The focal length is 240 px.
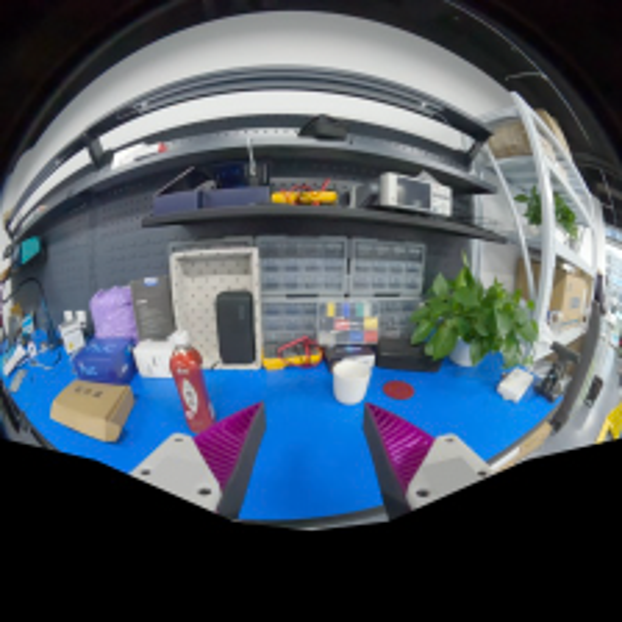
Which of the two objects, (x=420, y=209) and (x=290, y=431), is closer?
(x=290, y=431)

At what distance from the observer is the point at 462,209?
2.945 feet

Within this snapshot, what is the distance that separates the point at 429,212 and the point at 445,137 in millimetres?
671

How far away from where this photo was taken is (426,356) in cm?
68.5

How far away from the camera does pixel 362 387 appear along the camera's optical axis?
1.740 feet

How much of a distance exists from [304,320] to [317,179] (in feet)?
1.715

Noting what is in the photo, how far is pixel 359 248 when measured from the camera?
74.1 cm

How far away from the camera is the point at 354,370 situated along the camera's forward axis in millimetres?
590

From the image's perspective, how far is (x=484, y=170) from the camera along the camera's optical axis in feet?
2.651

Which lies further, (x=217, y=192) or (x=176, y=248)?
(x=176, y=248)

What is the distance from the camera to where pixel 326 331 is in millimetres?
743

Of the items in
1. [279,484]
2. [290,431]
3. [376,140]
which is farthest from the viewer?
[376,140]

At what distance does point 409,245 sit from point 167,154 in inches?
33.71

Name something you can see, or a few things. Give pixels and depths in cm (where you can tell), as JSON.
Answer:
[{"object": "white cup", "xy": [354, 381], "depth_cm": 51.8}, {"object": "green plant", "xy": [467, 317], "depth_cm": 62.2}, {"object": "purple box", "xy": [115, 315], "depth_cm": 61.0}, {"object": "blue table", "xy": [306, 445], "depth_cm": 42.3}, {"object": "shelf rack", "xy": [556, 251]}, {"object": "red plate", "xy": [398, 387], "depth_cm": 61.5}]

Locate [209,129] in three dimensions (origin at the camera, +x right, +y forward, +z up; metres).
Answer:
(-0.397, 0.670, 0.696)

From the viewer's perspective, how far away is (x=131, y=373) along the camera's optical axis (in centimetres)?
58.8

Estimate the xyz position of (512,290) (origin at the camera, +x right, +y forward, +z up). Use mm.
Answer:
(1201, 1075, 117)

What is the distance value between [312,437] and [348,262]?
52.2 centimetres
